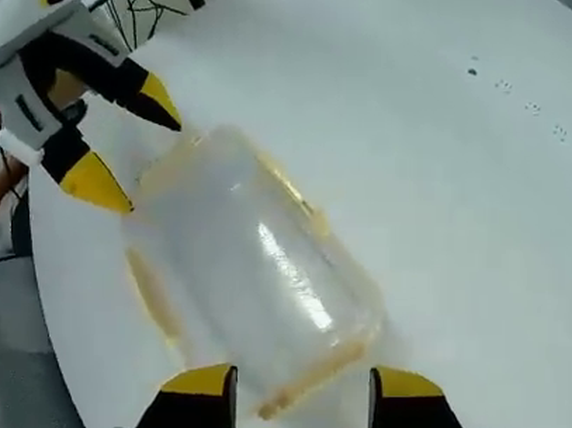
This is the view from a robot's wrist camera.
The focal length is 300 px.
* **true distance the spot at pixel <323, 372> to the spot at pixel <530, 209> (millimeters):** 216
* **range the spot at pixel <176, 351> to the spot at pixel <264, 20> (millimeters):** 445
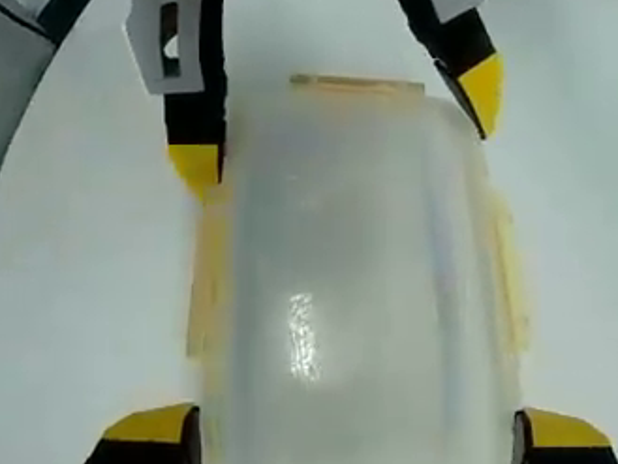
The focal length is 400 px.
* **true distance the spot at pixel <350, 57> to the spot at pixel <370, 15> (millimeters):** 63
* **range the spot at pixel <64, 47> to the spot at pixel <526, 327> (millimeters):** 432
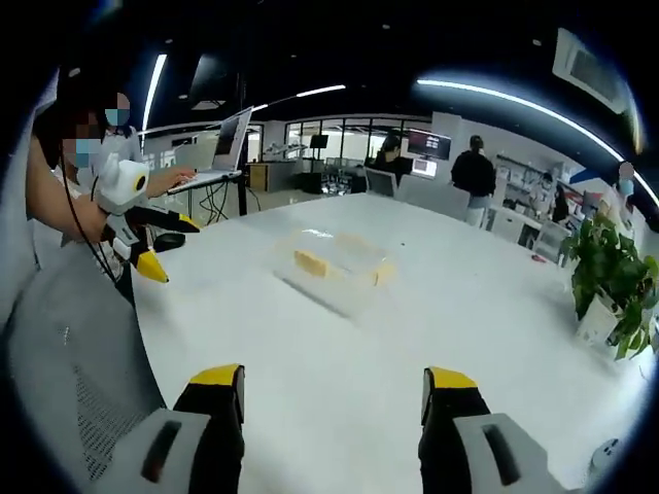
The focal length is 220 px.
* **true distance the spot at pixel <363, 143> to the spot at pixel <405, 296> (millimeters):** 5361
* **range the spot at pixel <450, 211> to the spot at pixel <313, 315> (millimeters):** 1085
